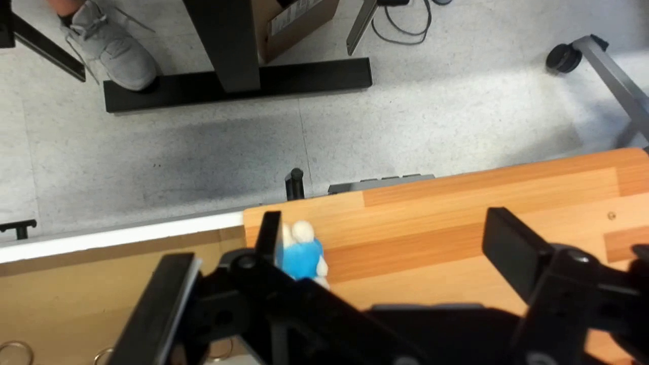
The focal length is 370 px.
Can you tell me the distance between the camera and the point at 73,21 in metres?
0.743

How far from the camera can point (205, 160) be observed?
0.899 metres

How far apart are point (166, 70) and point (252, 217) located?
0.715 meters

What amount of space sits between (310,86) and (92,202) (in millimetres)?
580

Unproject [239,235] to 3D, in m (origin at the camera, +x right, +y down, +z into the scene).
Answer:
(-0.090, 0.056, 0.393)

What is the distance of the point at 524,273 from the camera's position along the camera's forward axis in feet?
0.432

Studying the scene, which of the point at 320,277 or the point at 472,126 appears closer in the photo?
the point at 320,277

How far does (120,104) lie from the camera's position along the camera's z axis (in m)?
0.856

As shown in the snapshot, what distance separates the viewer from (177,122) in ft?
2.928

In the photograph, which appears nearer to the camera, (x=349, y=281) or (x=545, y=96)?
(x=349, y=281)

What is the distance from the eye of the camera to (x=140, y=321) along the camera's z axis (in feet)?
0.290

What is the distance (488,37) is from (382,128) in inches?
15.32

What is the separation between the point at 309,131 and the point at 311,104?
2.72 inches

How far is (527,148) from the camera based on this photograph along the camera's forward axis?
3.293 feet

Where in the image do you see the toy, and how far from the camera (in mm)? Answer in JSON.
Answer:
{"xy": [302, 258], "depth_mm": 285}

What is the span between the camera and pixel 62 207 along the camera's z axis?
85.9 cm

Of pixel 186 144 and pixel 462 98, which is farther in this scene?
pixel 462 98

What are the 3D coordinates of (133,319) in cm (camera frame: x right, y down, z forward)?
(-4.6, 3.3, 8.9)
